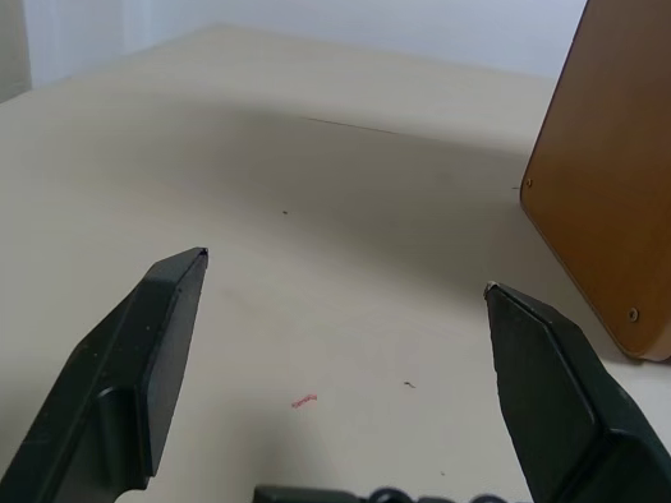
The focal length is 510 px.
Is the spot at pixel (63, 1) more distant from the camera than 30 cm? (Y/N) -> Y.
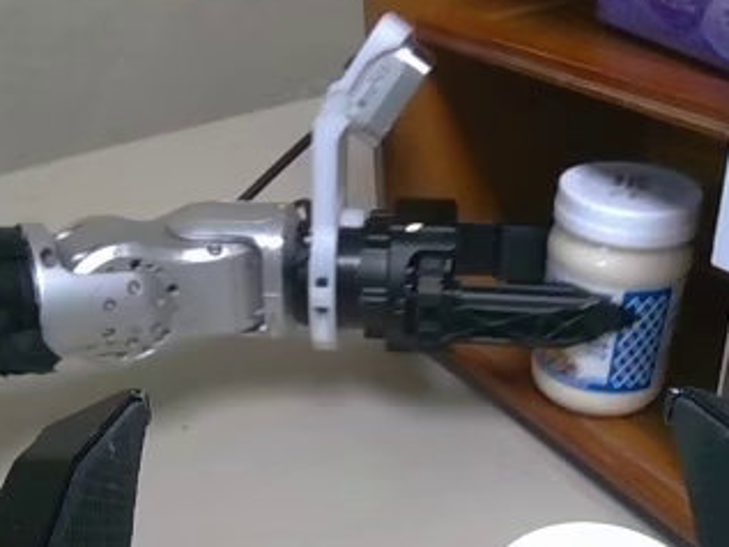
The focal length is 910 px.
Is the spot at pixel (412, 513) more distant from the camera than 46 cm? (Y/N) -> N.
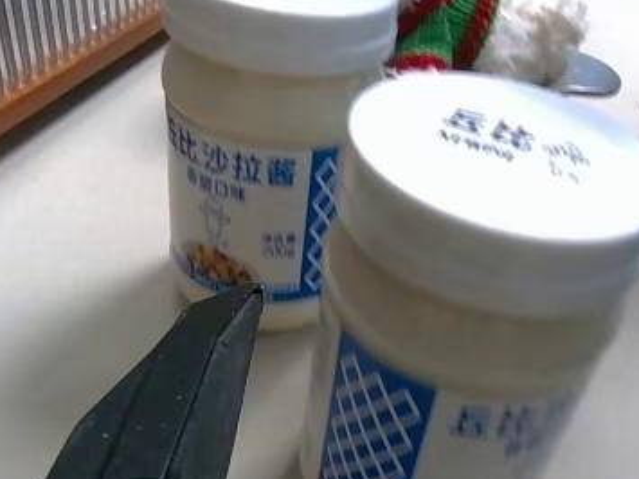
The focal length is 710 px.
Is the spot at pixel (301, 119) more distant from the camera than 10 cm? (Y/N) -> Y.
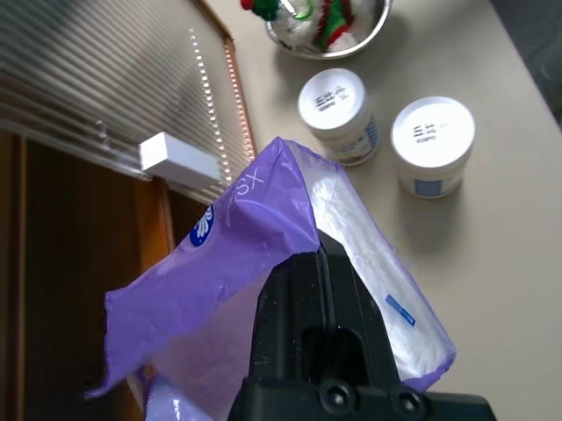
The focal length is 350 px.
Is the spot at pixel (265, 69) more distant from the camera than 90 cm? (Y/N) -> N.
